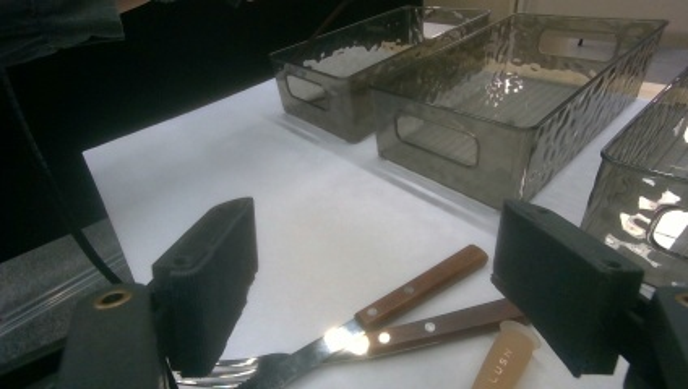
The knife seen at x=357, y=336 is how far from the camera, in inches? 8.1 in
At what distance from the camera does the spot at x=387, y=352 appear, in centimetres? 19.7 cm
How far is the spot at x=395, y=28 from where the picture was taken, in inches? 22.1 in
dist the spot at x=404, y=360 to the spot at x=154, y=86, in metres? 1.295 m
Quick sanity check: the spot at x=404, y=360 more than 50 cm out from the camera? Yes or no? No
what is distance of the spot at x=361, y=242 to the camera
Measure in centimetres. 27.6 cm
